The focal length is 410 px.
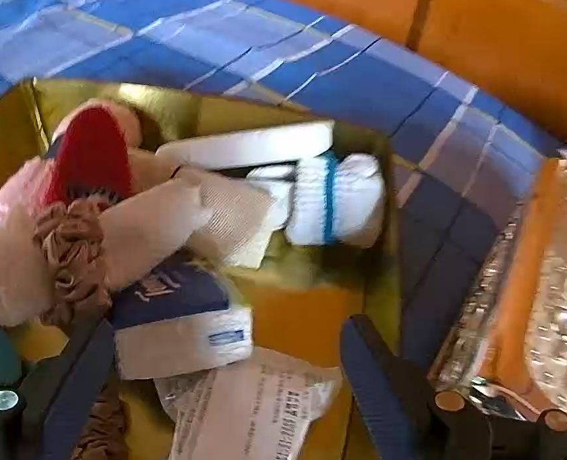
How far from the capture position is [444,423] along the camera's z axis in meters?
0.070

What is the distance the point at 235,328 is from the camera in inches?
5.80

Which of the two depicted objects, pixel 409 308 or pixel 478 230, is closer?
pixel 409 308

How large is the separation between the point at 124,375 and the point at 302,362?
80 mm

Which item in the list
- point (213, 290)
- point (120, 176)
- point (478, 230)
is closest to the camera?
point (213, 290)

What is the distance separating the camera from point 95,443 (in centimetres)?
14.2

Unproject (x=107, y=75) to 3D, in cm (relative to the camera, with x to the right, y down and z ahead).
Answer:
(-16.8, -15.1, 34.7)

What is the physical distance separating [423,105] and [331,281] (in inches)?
9.28

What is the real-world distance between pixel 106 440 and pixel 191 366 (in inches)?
2.17

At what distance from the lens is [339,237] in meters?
0.223

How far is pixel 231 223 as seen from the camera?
193 millimetres

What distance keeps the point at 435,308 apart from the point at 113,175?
19.5 cm

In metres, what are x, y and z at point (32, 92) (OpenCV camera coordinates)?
(-0.190, -0.106, 0.255)

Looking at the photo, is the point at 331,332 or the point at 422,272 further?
the point at 422,272

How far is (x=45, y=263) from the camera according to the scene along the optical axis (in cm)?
13.0

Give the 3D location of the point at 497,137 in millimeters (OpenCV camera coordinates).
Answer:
(219, -89, 362)

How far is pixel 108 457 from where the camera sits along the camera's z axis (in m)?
0.142

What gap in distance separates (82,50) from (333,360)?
1.322ft

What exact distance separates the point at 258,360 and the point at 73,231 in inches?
3.52

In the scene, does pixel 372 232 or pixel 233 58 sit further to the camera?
pixel 233 58

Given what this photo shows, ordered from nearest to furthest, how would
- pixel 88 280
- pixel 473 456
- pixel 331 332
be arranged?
pixel 473 456 → pixel 88 280 → pixel 331 332

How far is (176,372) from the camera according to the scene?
14.2 centimetres

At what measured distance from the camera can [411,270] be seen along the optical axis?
0.805ft
